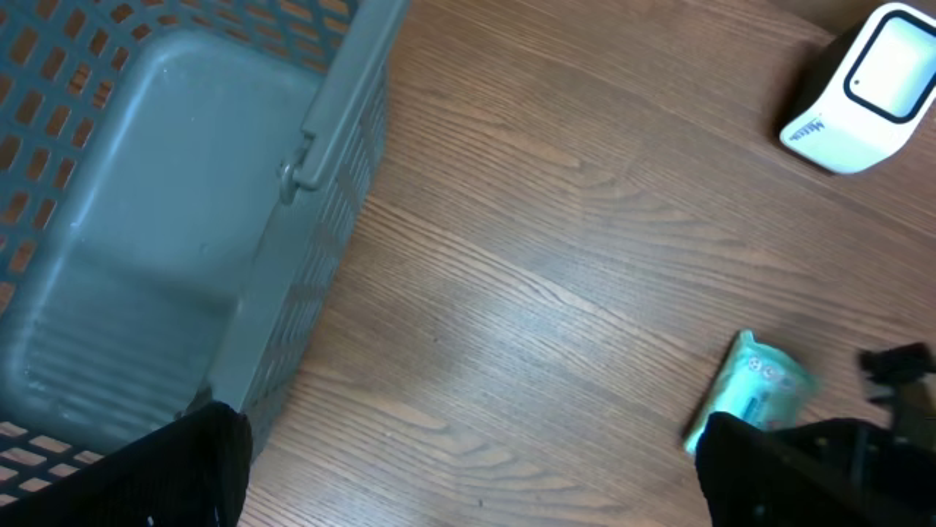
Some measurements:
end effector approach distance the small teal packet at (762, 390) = 274 mm.
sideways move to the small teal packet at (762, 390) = 273 mm to the right.
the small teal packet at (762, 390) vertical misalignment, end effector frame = 226 mm down.
